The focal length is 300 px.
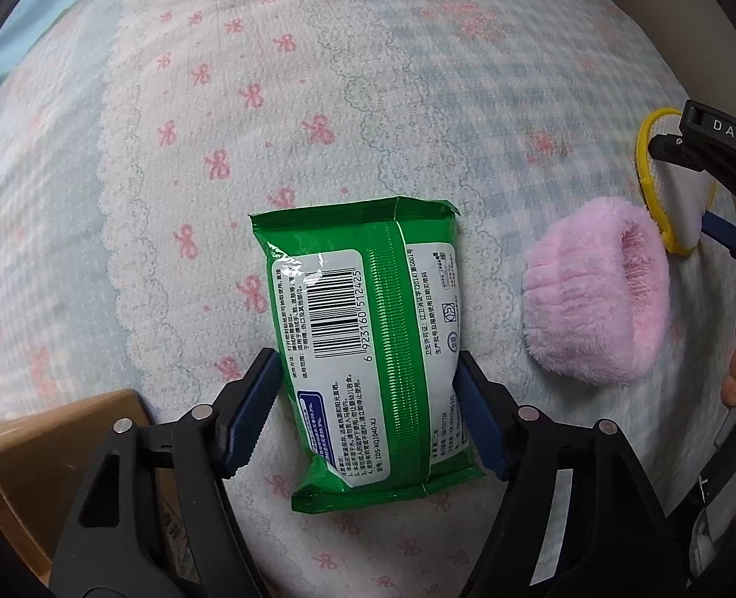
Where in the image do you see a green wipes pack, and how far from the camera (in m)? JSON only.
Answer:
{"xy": [367, 349], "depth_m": 0.092}

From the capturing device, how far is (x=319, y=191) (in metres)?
0.112

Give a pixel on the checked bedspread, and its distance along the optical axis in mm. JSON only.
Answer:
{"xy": [222, 152], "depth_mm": 109}

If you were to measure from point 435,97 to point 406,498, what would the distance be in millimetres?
171

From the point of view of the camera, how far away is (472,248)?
116 mm

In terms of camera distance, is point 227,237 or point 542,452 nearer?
point 542,452

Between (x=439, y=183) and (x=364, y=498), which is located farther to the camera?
(x=439, y=183)

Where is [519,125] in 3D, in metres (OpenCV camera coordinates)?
(0.076, -0.084, 0.114)

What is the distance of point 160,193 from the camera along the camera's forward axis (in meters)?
0.108

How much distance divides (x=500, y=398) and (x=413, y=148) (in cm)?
10.1

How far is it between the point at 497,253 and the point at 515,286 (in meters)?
0.017

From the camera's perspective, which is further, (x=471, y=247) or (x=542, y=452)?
(x=471, y=247)

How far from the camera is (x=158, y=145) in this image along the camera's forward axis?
0.106m

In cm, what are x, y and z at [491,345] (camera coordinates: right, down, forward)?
(5.3, 2.0, 11.8)

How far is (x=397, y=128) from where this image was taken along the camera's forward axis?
11.2cm

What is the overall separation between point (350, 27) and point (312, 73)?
41mm

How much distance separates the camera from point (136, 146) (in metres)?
0.105

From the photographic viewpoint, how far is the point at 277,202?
0.112m

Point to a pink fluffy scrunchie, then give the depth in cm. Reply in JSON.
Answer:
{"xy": [598, 292], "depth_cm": 7.4}

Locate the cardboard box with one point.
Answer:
[54, 441]

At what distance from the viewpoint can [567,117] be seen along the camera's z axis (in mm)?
114
